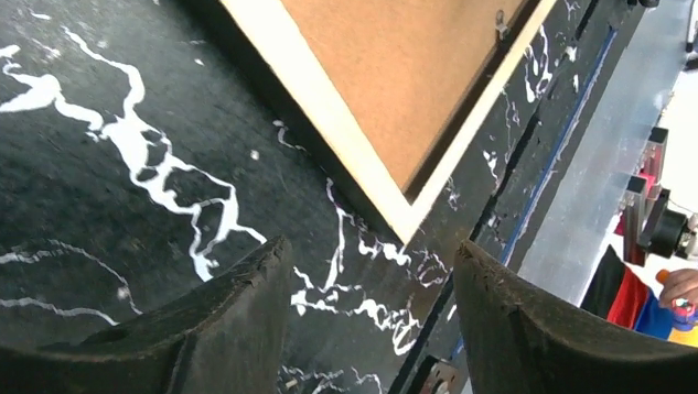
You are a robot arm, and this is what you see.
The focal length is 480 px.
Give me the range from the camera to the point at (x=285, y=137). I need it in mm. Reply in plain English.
Seen from the camera, the point at (x=285, y=137) lies at a depth of 180 mm.
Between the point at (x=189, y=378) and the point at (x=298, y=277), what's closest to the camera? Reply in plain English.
Of the point at (x=298, y=277) and the point at (x=189, y=378), the one nearer the lens is the point at (x=189, y=378).
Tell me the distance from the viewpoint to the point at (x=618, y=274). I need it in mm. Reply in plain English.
Looking through the camera, the point at (x=618, y=274) is about 1101 mm away.
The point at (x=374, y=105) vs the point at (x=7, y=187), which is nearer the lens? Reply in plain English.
In the comparison between the point at (x=374, y=105) and the point at (x=7, y=187), the closer to the camera is the point at (x=7, y=187).
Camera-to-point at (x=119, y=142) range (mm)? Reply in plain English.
The camera is separated from the point at (x=119, y=142) by 135 mm.
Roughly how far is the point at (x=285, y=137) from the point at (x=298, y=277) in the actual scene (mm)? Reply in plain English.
Taking depth into account, the point at (x=285, y=137) and the point at (x=298, y=277) are 67 mm apart.
